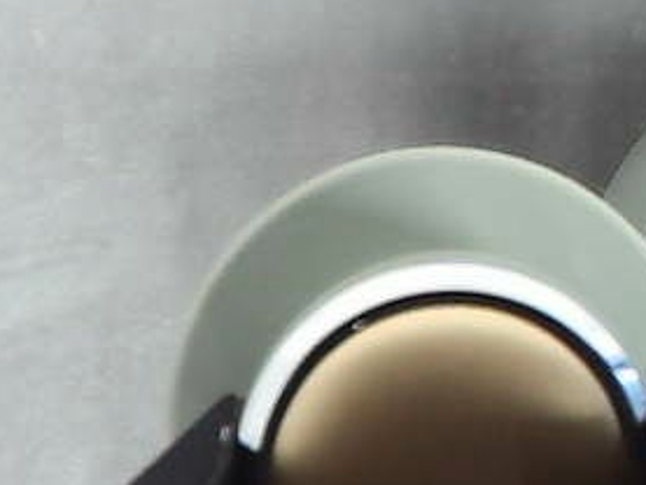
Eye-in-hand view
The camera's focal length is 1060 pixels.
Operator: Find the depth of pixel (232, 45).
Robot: The depth is 0.44 metres.
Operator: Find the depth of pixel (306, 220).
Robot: The depth is 0.12 metres.
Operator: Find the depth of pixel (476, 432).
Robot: The depth is 0.09 metres.
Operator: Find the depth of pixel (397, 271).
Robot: The depth is 0.09 metres.
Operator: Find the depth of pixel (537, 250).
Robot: The depth is 0.11 metres.
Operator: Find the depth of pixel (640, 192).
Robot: The depth is 0.30 metres.
